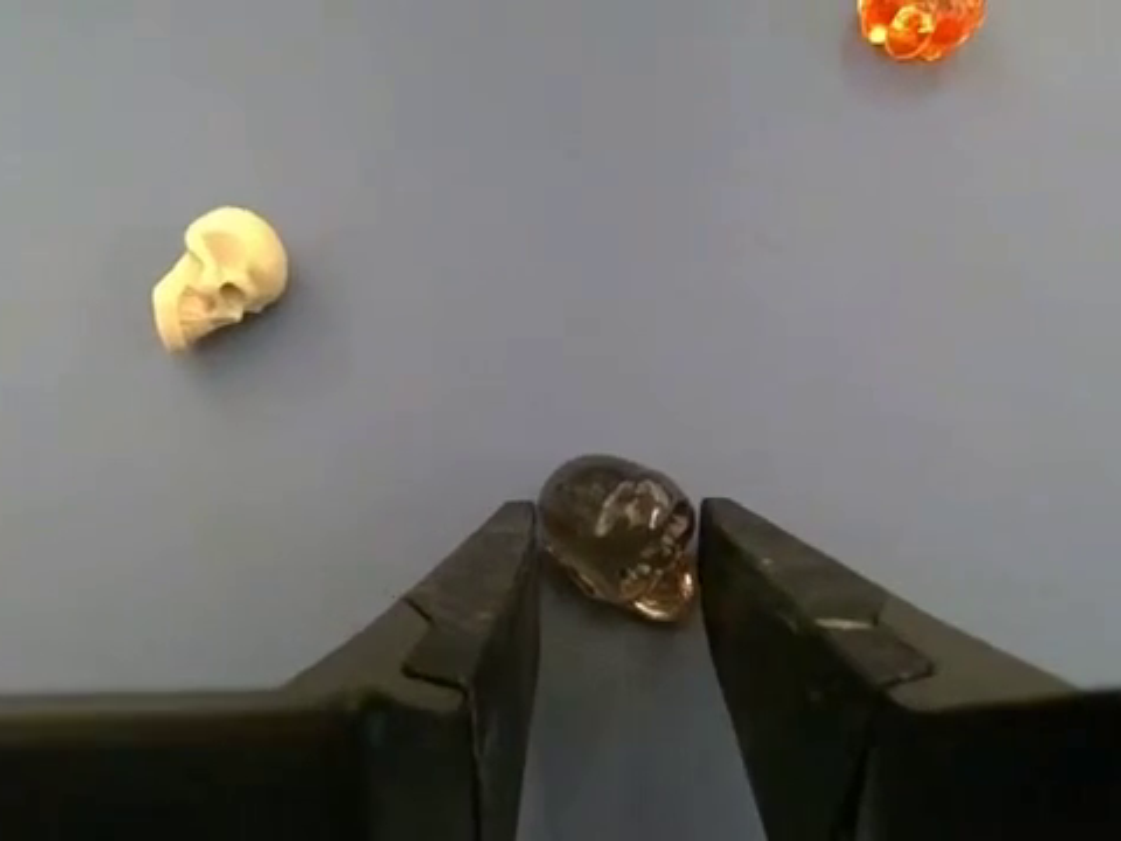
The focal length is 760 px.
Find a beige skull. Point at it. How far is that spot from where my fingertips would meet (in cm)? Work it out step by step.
Where the fingertips would meet: at (614, 546), depth ≈ 10.9 cm
Beige skull: at (225, 281), depth ≈ 11.7 cm
Ahead = object depth − fingertip depth = 11.7 − 10.9 = 0.8 cm
Right of the fingertips ≈ -5.9 cm
Down from the fingertips ≈ -3.9 cm
Straight-line distance = √(ahead² + right² + down²) = √(0.8² + (-5.9)² + (-3.9)²) = 7.1 cm
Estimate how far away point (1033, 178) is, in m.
0.14
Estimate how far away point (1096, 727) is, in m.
0.04
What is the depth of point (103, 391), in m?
0.12
